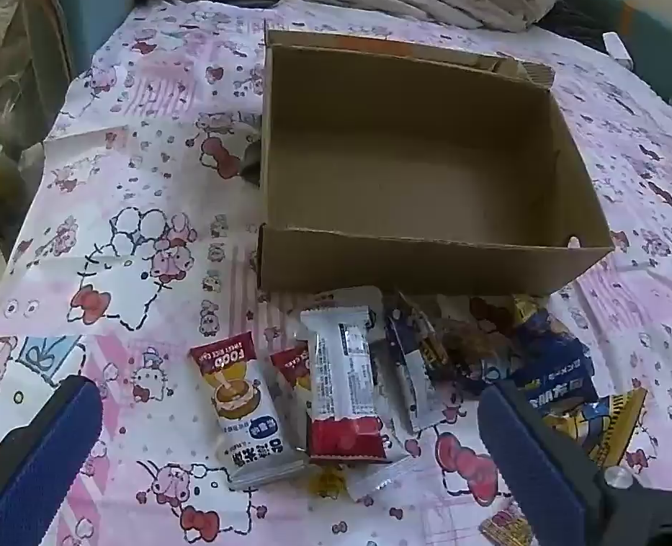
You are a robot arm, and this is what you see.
What's the straight distance from pixel x=111, y=122 over to pixel x=464, y=197? [mm]
The actual distance between pixel x=111, y=122 and pixel x=464, y=197 is close to 410 mm.
Need depth of pixel x=315, y=505 from the camera. [mm]
The estimated depth of pixel x=315, y=505 from the camera is 240 mm.
Tell which is farther away: pixel x=17, y=79 or pixel x=319, y=116.
Seen from the camera, of pixel x=17, y=79 and pixel x=319, y=116 the further one is pixel x=17, y=79.
